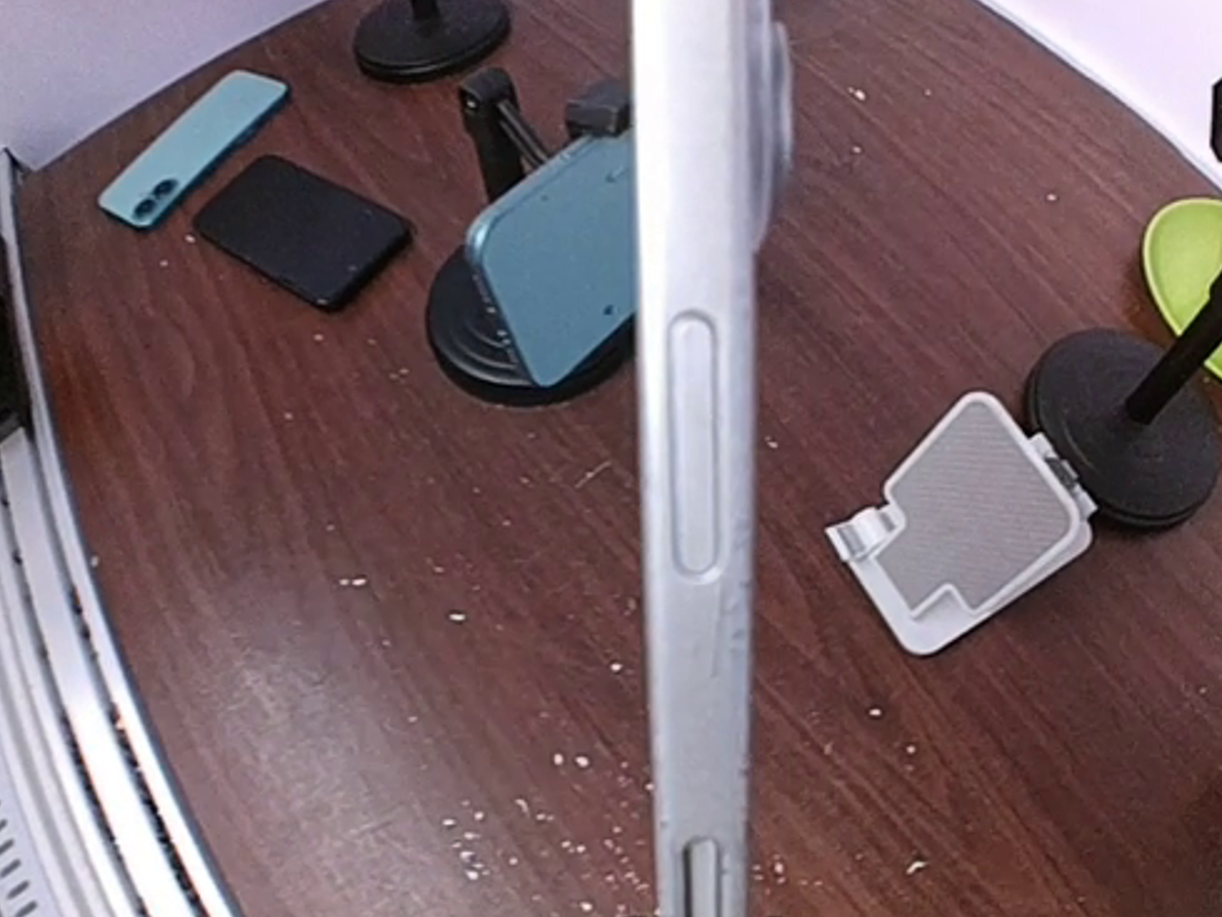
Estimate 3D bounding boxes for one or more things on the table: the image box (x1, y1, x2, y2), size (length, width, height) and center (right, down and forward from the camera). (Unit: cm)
- white phone stand: [827, 392, 1095, 655], [7.0, 5.4, 9.8], [13.0, 3.1, 30.6] cm

